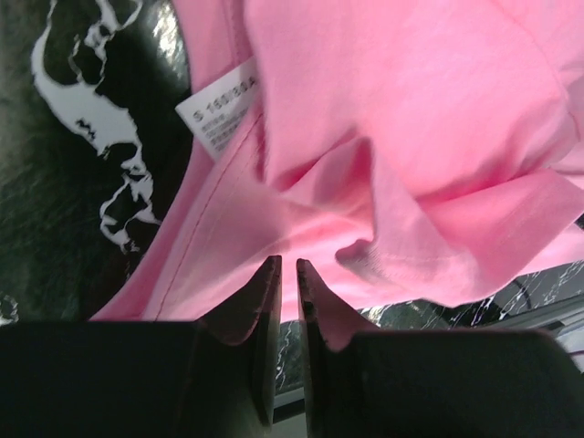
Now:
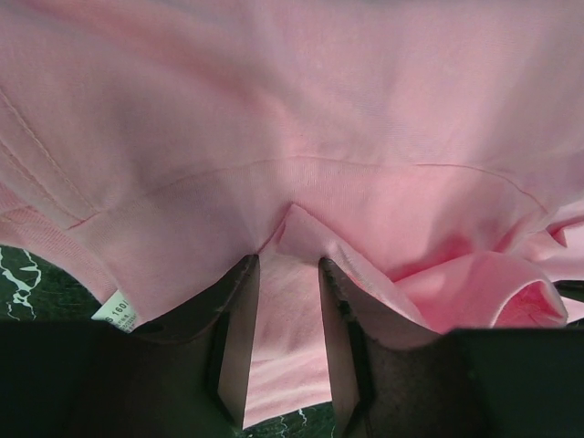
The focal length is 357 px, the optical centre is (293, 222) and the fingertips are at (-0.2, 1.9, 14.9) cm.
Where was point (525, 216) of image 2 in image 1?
[559, 141]
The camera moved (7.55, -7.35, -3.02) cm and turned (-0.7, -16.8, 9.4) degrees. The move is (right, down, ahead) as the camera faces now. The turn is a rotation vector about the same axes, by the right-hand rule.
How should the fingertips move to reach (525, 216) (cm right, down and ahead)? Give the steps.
In image 1: (559, 141)
Lens distortion: small
With the camera's turn undone = (559, 141) rotated by (0.7, 16.8, -9.4) degrees = (750, 41)
Parallax in x = 750 - 525 = 225 px
Pixels from centre = 750 - 293 = 457 px
Depth = (focal length · move right - pixels from centre · move ahead) / parallax = (357 · 7.55 - 457 · (-3.02)) / 225 = (2695.35 - (-1380.14)) / 225 = 4075.49 / 225 = 18.1 cm
Right of the camera = (x - centre x) · depth / focal length = (525 - 293) · 18.1 / 357 = 11.8 cm
Down from the camera = (y - centre y) · depth / focal length = (216 - 222) · 18.1 / 357 = -0.3 cm
Offset = (right, down, depth) - fingertips = (11.8, -0.3, 18.1) - (-0.2, 1.9, 14.9) = (12.0, -2.2, 3.2) cm
If I closed now, would that point be between the fingertips? no
